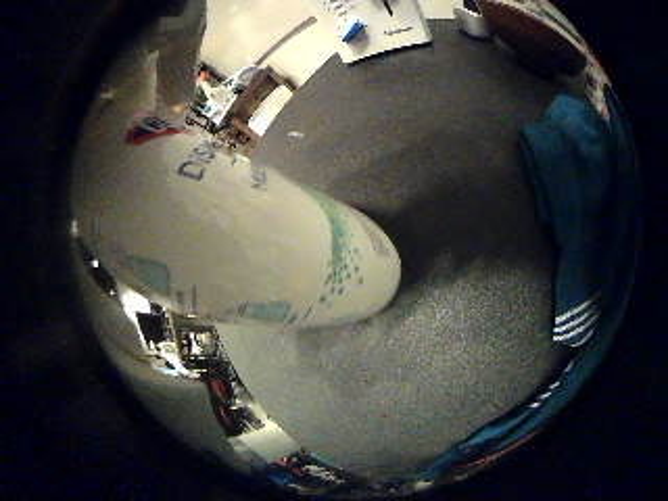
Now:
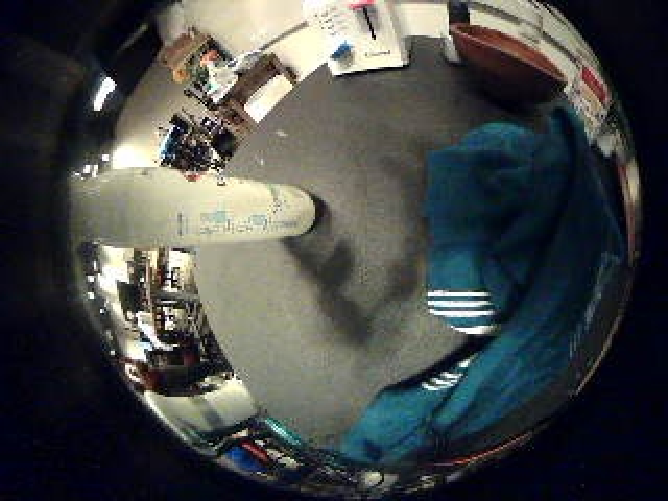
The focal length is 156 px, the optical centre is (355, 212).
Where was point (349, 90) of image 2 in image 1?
[368, 76]
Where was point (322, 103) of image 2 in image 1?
[340, 93]
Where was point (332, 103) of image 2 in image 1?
[354, 90]
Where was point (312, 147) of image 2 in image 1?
[341, 141]
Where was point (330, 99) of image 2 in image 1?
[349, 87]
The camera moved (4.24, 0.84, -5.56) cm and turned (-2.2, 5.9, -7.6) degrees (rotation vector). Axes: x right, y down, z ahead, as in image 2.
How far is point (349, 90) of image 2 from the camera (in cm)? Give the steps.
Same point in image 1: (368, 76)
Lens distortion: too large to triangulate
Estimated depth ≈ 23.8 cm
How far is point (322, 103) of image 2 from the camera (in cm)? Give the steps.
Same point in image 1: (340, 93)
Lens distortion: too large to triangulate
Estimated depth ≈ 25.0 cm
